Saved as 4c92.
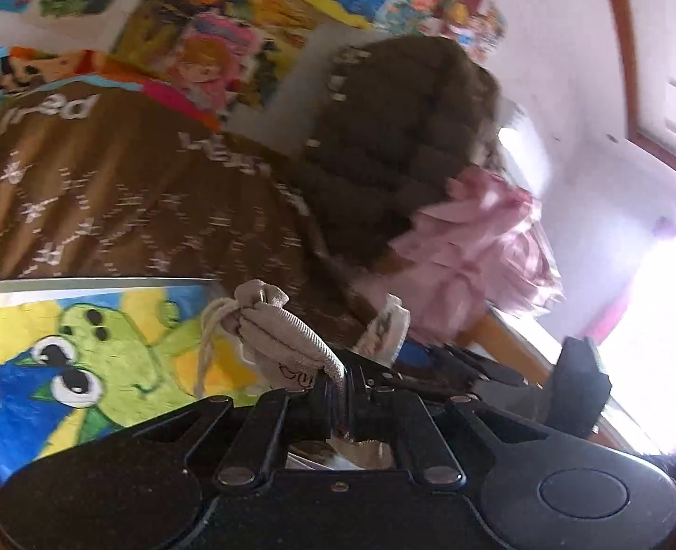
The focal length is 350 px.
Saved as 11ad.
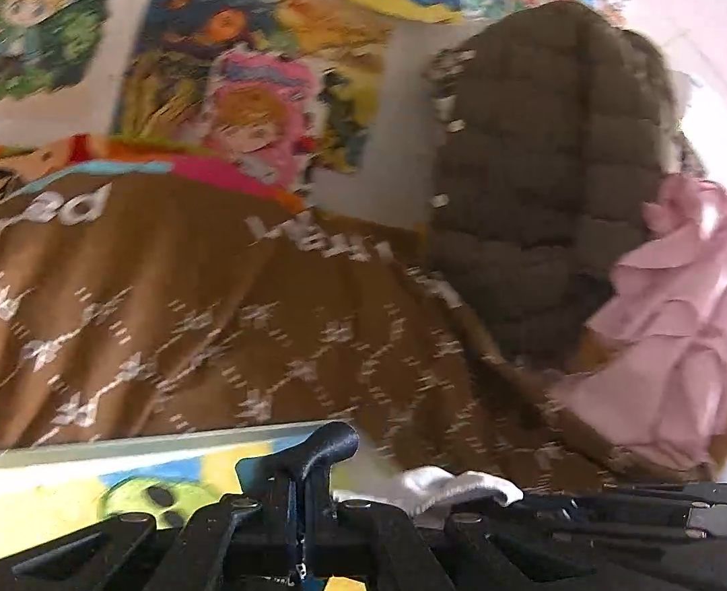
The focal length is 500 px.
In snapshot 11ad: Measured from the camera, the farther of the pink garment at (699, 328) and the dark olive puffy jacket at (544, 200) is the dark olive puffy jacket.
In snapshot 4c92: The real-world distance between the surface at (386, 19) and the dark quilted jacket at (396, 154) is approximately 0.638 m.
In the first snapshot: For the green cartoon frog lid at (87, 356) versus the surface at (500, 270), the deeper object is the surface at (500, 270).
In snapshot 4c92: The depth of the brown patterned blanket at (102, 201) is 0.396 m.
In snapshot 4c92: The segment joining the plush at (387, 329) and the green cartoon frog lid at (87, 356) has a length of 0.305 m.
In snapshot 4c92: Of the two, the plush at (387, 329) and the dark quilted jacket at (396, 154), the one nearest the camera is the plush.
